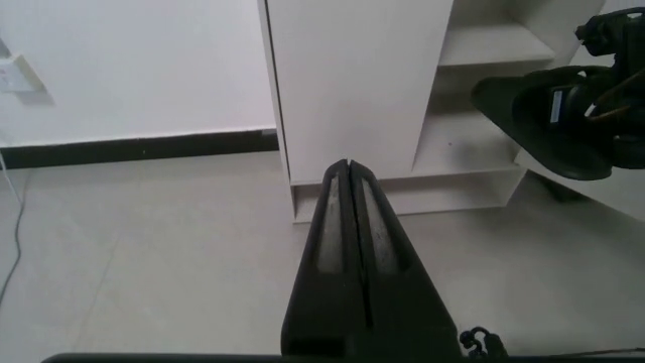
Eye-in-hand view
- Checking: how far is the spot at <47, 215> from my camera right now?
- 656 mm
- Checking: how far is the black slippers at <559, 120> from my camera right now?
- 297 mm
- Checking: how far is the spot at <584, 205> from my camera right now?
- 665 mm
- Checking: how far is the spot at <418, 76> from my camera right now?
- 419 mm
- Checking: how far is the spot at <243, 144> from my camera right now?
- 734 mm
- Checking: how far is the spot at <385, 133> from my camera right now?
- 484 mm
